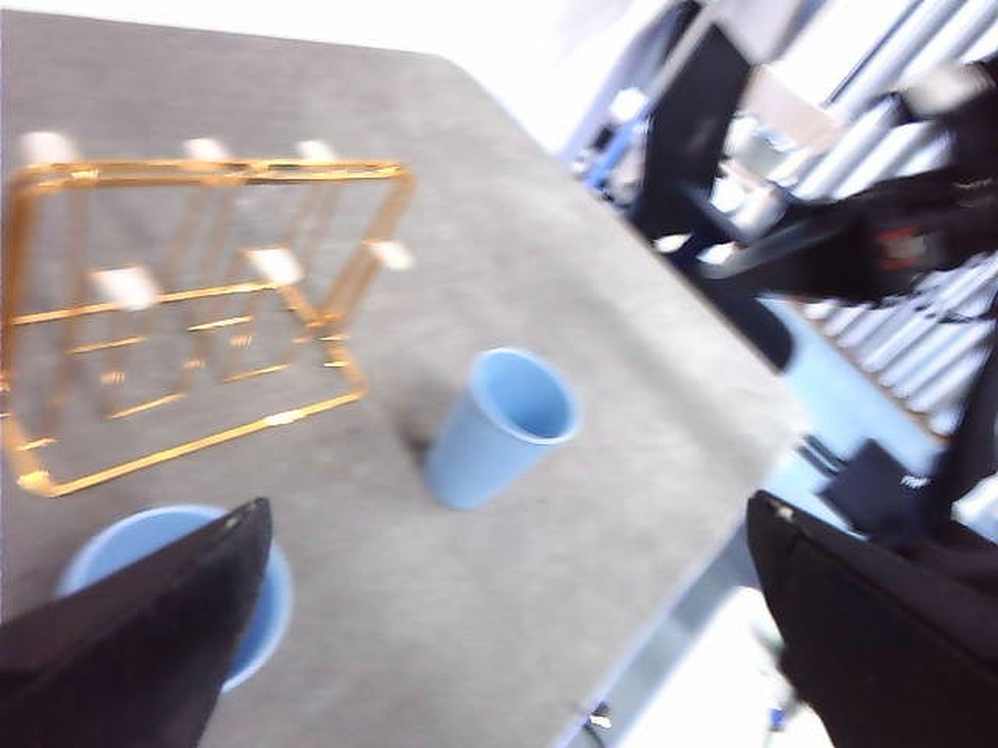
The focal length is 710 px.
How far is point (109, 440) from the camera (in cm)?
42.6
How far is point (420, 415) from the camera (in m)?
0.572
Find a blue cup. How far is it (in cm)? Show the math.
Pixel: (496, 424)
Edges: (464, 389), (524, 469)
Size in the image = sqrt((524 - 464)^2 + (469 - 389)^2) = 100 px
Real size: about 6.7 cm
Depth = focal length * real size / size in the image = 710 * 6.7 / 100 = 47.6 cm
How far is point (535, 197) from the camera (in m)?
0.945
